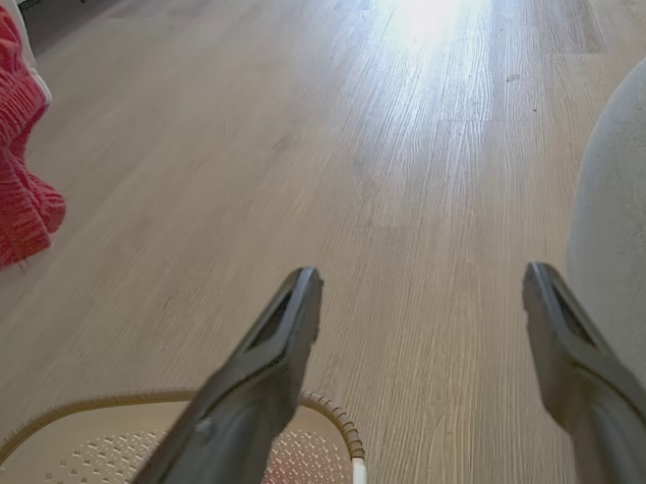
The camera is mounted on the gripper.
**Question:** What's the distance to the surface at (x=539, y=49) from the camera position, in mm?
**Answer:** Roughly 1037mm.

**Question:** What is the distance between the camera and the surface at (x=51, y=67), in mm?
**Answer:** Roughly 1391mm.

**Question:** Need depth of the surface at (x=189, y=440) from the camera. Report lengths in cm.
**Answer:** Estimated at 7.5cm.

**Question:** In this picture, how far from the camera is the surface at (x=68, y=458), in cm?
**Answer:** The camera is 44.4cm from the surface at (x=68, y=458).

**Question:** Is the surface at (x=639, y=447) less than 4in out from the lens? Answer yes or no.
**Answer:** Yes.

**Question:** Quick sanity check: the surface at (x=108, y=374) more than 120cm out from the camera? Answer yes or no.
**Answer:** No.

